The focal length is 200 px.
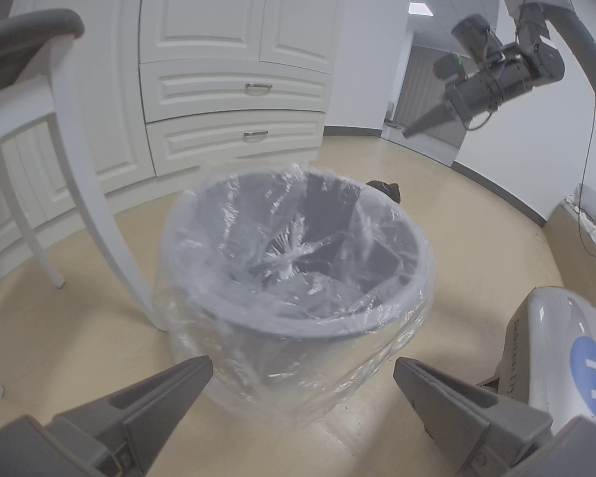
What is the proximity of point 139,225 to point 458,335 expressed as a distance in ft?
2.93

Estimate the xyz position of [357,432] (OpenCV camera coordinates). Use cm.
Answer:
(8.5, 27.2, 20.0)

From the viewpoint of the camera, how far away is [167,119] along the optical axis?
521 millimetres

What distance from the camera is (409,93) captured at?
186.82 inches

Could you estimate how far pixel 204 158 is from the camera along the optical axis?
0.68 m

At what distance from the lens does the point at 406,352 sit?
0.31 meters

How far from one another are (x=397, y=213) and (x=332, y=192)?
92 mm

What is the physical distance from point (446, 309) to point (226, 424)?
50.4 cm

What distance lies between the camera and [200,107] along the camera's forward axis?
0.57m

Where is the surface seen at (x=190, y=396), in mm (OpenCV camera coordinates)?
(-48, 67, 65)

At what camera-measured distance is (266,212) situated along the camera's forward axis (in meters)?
0.25

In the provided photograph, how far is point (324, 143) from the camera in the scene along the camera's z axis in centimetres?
145.5

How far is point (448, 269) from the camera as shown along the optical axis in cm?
50.5

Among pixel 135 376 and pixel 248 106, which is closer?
pixel 135 376

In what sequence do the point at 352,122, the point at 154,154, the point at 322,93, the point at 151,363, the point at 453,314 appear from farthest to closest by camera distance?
the point at 352,122 → the point at 322,93 → the point at 154,154 → the point at 453,314 → the point at 151,363

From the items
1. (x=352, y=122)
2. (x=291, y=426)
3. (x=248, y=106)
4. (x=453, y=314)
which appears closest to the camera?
(x=291, y=426)

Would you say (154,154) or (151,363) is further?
(154,154)

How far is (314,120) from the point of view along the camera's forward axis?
2.982 feet

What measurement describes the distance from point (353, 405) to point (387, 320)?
0.23m

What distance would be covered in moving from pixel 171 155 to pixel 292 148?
0.54 metres

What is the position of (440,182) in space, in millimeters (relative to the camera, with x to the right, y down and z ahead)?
(988, -413, 1214)

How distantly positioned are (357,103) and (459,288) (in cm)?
196.2

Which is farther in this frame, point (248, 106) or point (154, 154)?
point (248, 106)
